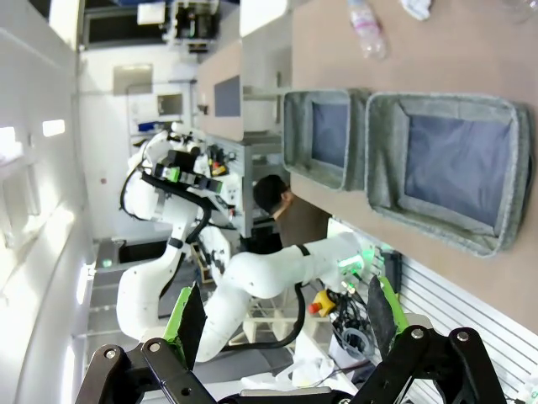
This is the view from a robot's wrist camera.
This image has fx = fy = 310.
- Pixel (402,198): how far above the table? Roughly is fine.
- about 2 centimetres
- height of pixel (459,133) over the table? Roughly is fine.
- about 0 centimetres
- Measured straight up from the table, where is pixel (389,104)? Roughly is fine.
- about 4 centimetres
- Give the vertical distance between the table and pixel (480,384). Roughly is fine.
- about 39 centimetres
